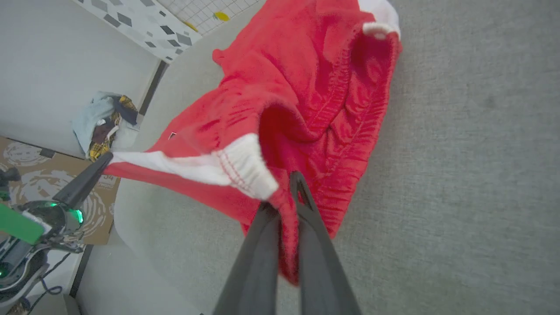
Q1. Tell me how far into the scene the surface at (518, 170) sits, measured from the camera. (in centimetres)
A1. 10.5

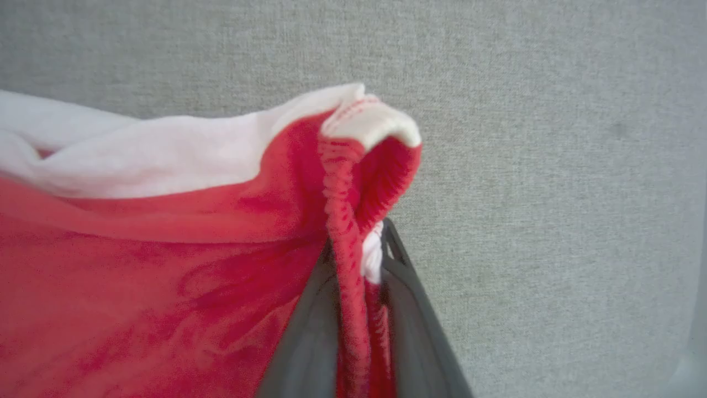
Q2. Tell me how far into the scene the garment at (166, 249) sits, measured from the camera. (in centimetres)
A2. 10.0

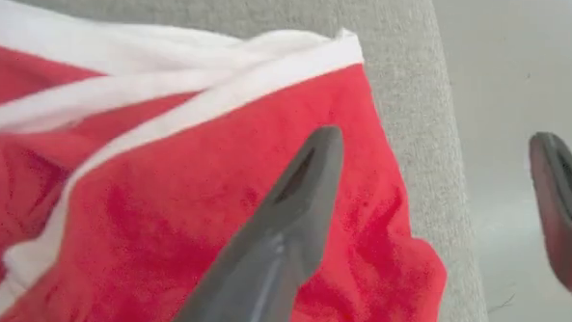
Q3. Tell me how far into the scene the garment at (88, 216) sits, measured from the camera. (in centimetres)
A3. 13.5

